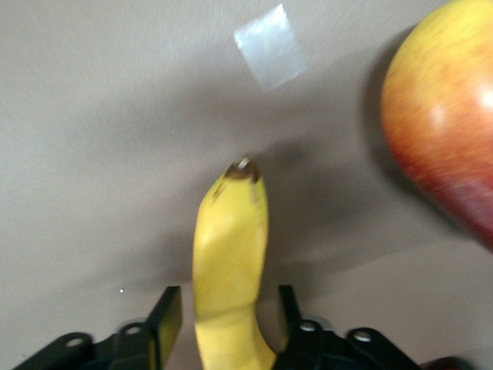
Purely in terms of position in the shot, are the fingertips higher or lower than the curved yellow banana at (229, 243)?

In the shot, the fingertips appear lower than the curved yellow banana at (229, 243).

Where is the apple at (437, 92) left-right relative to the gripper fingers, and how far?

7.8 centimeters right.

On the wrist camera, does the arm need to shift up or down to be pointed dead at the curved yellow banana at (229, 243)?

Up, in the image.

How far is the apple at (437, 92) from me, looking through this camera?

Looks like 10.6 centimeters.

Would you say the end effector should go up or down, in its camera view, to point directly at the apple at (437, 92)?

Head up to aim at the apple at (437, 92).

